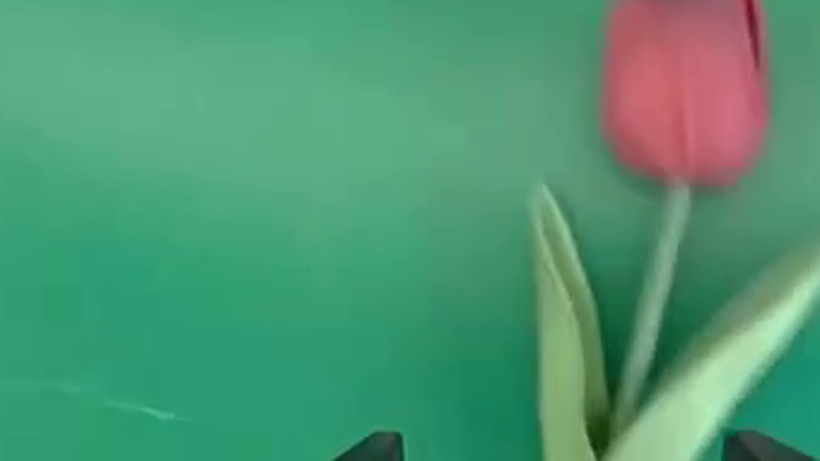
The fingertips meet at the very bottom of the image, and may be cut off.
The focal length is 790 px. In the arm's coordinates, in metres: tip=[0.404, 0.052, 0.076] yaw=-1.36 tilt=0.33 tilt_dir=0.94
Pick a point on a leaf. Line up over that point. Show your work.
Leaf: pixel (731, 356)
Going straight down, the gripper lands at: (618, 369)
Offset right in the image ≈ 0.025 m
Offset up in the image ≈ 0.005 m
Image right, in the arm's axes = (cos(yaw), sin(yaw)) = (cos(-1.36), sin(-1.36)) = (0.209, -0.978)
Image up, in the arm's axes = (-sin(yaw), cos(yaw)) = (0.978, 0.209)
Move = offset right * image right + offset up * image up = 0.025 * (0.209, -0.978) + 0.005 * (0.978, 0.209) = (0.010, -0.023) m
Goal = tip + move = (0.404, 0.052) + (0.010, -0.023) = (0.414, 0.029) m
Distance to move = sqrt(0.010^2 + (-0.023)^2) = 0.025 m
Already lined up (within 0.02 m)? 0.025 >= 0.02, so no
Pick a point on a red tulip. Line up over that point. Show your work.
Red tulip: pixel (683, 112)
Going straight down, the gripper lands at: (618, 369)
Offset right in the image ≈ 0.013 m
Offset up in the image ≈ 0.055 m
Image right, in the arm's axes = (cos(yaw), sin(yaw)) = (cos(-1.36), sin(-1.36)) = (0.209, -0.978)
Image up, in the arm's axes = (-sin(yaw), cos(yaw)) = (0.978, 0.209)
Move = offset right * image right + offset up * image up = 0.013 * (0.209, -0.978) + 0.055 * (0.978, 0.209) = (0.057, -0.001) m
Goal = tip + move = (0.404, 0.052) + (0.057, -0.001) = (0.461, 0.051) m
Distance to move = sqrt(0.057^2 + (-0.001)^2) = 0.057 m
Already lined up (within 0.02 m)? 0.057 >= 0.02, so no
